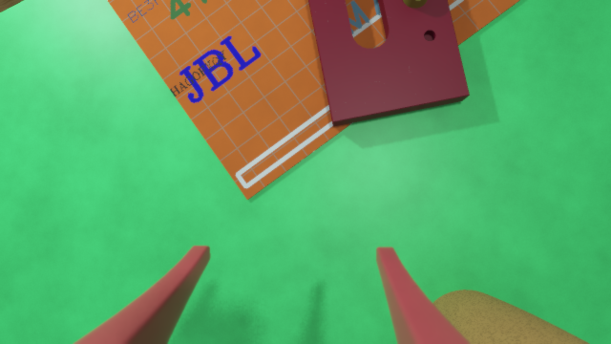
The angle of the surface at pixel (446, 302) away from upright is 3°.
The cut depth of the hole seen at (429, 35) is 0.3 inches.
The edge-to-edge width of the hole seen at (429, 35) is 0.4 inches.
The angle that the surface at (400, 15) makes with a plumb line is 90°.
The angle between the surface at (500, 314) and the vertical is 1°.
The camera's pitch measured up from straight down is 6°.
